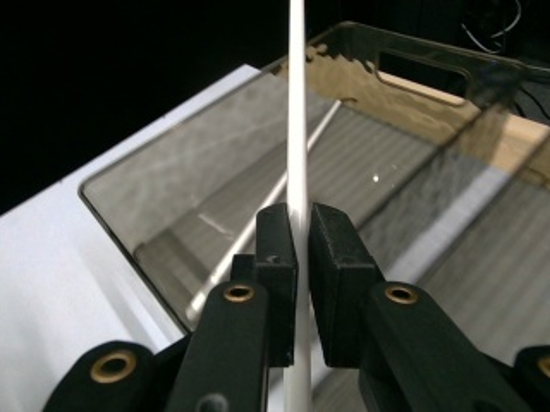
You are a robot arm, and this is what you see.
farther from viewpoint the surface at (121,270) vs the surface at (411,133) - The surface at (411,133).
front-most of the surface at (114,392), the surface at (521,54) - The surface at (114,392).
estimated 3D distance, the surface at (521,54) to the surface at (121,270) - 1649 millimetres.
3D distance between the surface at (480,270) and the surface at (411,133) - 139 millimetres.
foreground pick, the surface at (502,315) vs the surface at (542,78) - The surface at (502,315).
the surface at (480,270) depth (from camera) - 237 millimetres.
